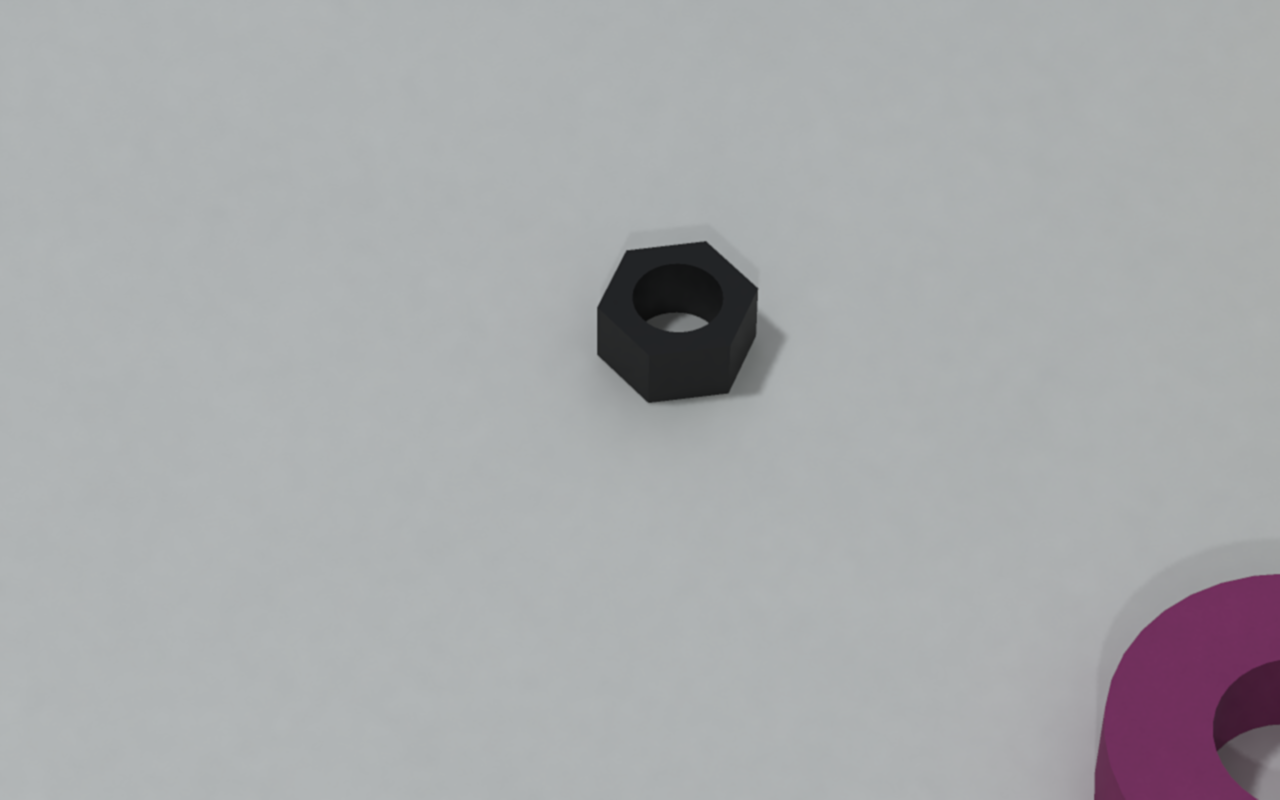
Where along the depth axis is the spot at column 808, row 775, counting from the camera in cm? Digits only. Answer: 71.7
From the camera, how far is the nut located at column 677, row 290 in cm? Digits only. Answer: 77.9
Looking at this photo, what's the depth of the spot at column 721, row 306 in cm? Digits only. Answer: 77.2
